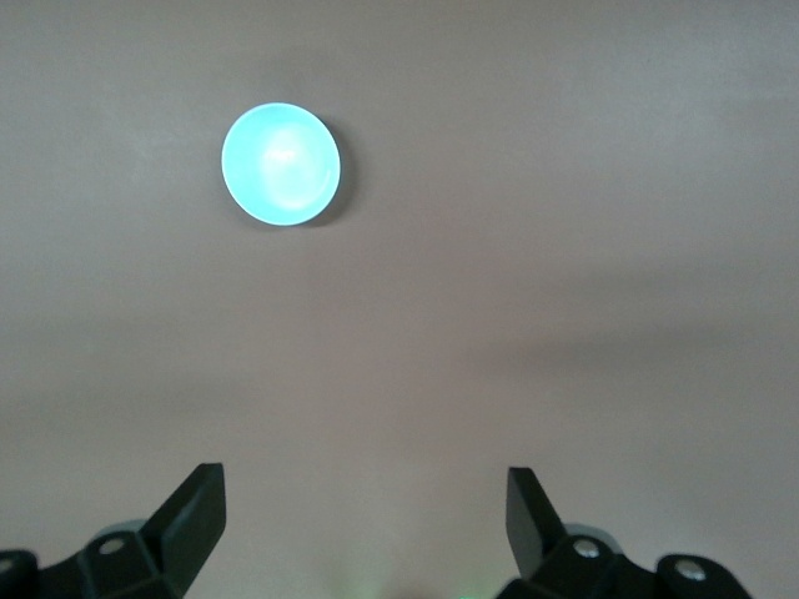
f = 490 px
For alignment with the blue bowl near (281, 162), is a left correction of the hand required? Yes
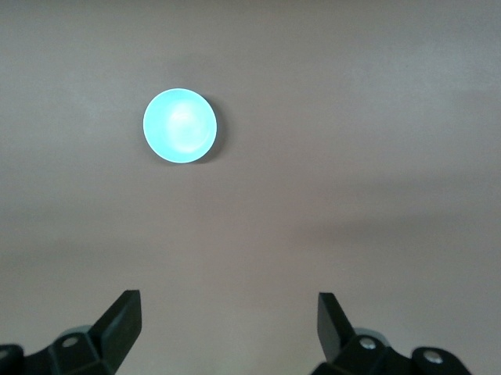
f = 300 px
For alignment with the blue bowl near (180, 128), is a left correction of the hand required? Yes
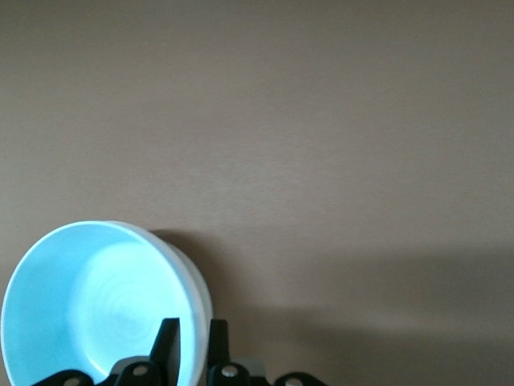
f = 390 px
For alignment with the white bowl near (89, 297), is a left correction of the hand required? Yes
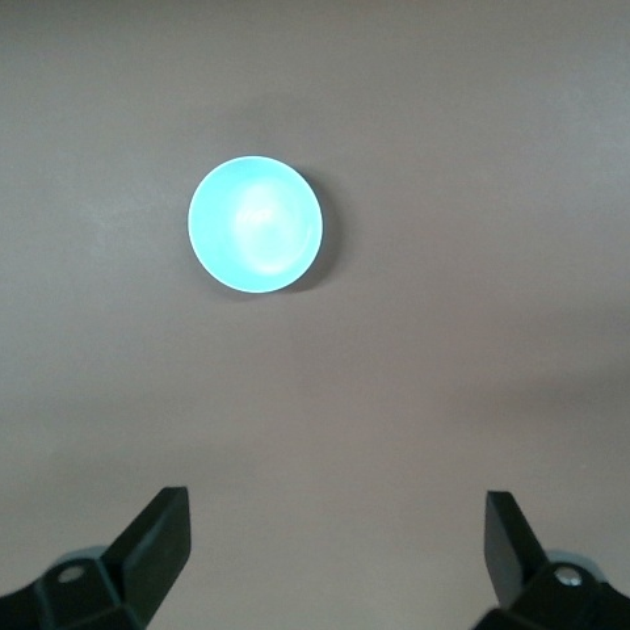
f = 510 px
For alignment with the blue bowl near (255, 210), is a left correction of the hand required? Yes
